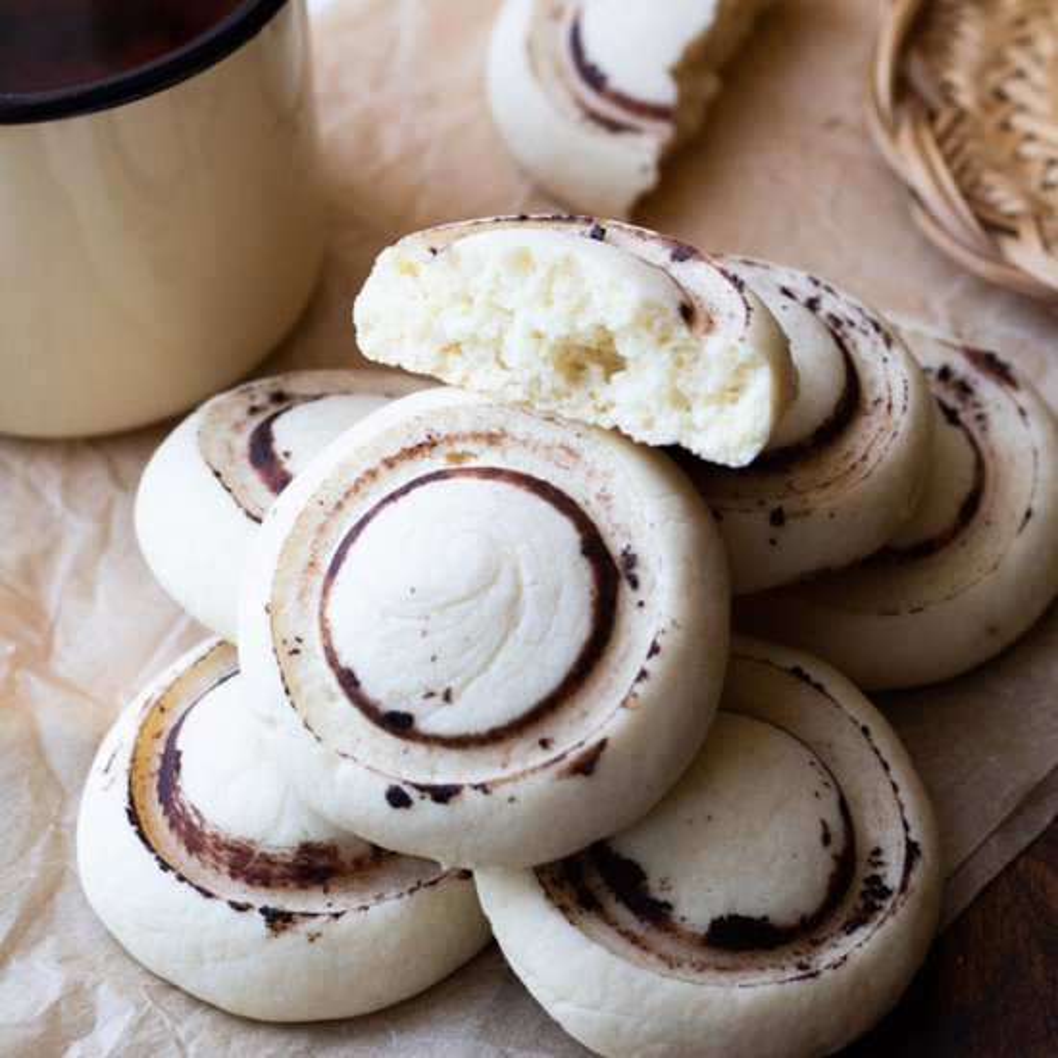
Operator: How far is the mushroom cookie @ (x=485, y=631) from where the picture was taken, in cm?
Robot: The z-distance from the camera to the mushroom cookie @ (x=485, y=631) is 33.5 cm.
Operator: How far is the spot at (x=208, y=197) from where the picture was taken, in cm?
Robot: The z-distance from the camera to the spot at (x=208, y=197) is 39.4 cm.
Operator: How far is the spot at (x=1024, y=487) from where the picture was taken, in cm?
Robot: The z-distance from the camera to the spot at (x=1024, y=487) is 39.7 cm.
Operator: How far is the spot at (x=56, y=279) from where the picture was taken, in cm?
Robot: The z-distance from the camera to the spot at (x=56, y=279) is 38.8 cm.
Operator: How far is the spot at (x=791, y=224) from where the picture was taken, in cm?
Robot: The z-distance from the camera to the spot at (x=791, y=224) is 45.9 cm.
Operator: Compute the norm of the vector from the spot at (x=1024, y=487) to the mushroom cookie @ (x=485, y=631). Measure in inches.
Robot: Going straight from the spot at (x=1024, y=487) to the mushroom cookie @ (x=485, y=631) covers 4.4 in.
